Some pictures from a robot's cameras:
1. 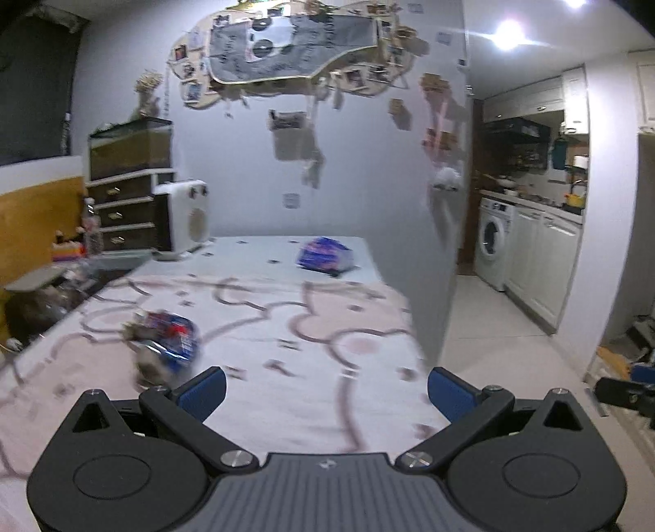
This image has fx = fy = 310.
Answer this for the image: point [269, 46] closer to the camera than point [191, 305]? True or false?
False.

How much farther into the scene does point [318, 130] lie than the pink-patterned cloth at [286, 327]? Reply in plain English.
Roughly 49.0 cm farther from the camera.

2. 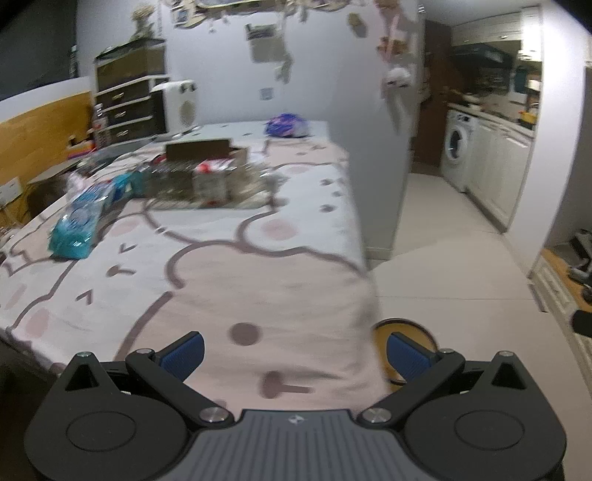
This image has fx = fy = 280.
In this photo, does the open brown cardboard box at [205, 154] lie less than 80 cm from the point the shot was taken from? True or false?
True.

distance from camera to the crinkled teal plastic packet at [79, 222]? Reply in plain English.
Close to 30.3 cm.

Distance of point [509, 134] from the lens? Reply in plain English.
Around 148.3 cm.

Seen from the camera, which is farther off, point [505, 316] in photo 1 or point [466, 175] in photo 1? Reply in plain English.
That would be point [505, 316] in photo 1.

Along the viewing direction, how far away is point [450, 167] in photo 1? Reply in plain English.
The depth is 101.1 cm.

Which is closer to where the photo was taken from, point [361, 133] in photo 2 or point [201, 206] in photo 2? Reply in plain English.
Going with point [201, 206] in photo 2.

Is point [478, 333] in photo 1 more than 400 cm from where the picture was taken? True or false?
False.

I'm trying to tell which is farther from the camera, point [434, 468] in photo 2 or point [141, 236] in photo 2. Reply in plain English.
Point [141, 236] in photo 2 sits farther back.

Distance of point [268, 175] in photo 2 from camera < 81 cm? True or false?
True.

